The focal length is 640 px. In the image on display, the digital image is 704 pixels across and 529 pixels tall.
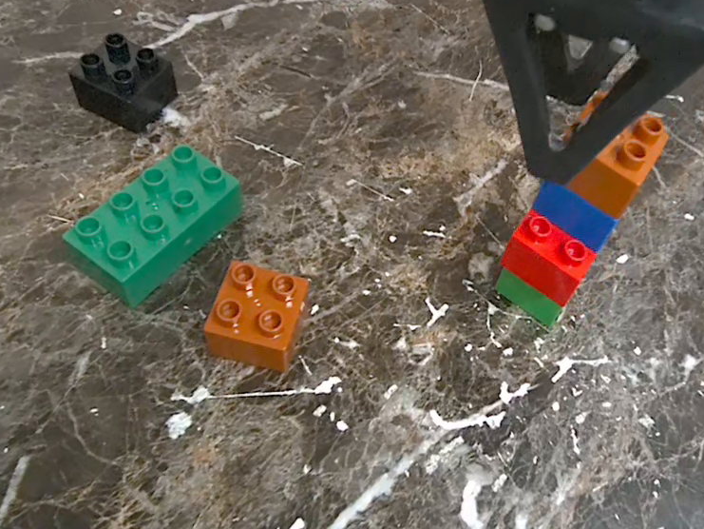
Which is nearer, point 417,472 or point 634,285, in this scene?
point 417,472

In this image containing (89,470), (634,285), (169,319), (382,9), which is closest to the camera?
(89,470)

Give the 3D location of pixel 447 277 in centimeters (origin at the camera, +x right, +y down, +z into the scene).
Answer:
(4.7, 0.6, 29.9)

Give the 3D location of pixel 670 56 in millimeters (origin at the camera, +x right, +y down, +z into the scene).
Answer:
(86, -53, 162)

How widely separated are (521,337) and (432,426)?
0.060m

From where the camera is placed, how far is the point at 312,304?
28.7 centimetres

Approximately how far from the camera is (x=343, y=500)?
243 mm

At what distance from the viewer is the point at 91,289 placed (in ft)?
0.933

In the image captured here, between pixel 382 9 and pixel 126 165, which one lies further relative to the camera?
pixel 382 9

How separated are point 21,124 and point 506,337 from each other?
24.0 centimetres

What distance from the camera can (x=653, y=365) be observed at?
282mm

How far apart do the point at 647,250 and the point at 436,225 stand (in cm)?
11.4

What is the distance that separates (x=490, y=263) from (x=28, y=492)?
202 mm

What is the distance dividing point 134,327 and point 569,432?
0.604 feet

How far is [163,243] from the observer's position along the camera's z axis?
0.276 meters

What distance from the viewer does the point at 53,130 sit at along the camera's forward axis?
0.327 metres

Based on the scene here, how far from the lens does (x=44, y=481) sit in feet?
0.798

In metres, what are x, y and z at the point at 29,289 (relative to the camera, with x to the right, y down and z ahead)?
(-0.124, 0.010, 0.282)

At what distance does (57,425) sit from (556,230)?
19.7cm

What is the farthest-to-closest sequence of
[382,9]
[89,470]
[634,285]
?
[382,9] > [634,285] > [89,470]

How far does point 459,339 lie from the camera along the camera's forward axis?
0.282m

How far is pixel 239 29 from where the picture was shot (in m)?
0.377

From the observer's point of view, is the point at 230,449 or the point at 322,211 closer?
the point at 230,449
